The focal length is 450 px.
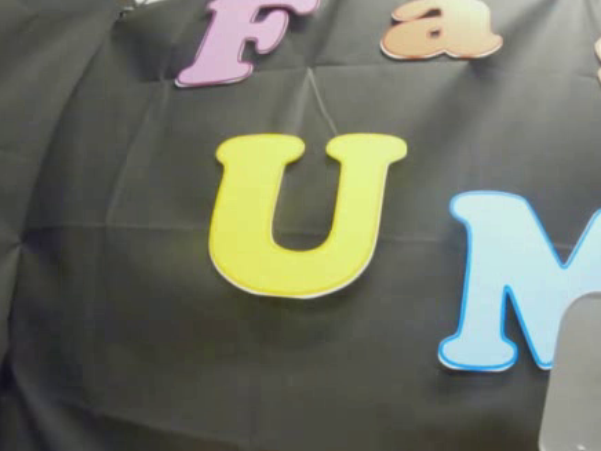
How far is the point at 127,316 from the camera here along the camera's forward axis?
0.808 m

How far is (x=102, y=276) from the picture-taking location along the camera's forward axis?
2.779ft

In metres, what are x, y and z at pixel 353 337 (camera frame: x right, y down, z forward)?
(0.084, 0.207, 0.694)

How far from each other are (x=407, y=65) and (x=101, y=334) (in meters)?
0.848

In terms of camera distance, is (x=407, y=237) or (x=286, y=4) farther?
(x=286, y=4)

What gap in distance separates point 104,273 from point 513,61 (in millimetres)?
932

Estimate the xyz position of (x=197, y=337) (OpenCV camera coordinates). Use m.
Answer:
(-0.192, 0.216, 0.760)

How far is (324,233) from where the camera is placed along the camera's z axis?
2.491 ft

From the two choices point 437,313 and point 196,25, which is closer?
point 437,313

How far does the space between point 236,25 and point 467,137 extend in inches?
25.21

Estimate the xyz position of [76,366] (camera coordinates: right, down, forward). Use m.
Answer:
(-0.495, 0.294, 0.814)

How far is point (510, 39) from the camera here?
772 mm

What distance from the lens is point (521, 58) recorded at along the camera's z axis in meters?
0.749

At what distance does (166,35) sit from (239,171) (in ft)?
1.808

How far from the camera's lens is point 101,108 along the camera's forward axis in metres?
0.987

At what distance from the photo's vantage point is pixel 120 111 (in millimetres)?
966

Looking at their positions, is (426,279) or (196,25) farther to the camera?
(196,25)

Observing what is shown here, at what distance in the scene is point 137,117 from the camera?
0.944 metres

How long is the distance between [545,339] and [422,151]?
426mm

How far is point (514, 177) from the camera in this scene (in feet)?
2.238

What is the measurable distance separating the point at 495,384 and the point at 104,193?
0.884m
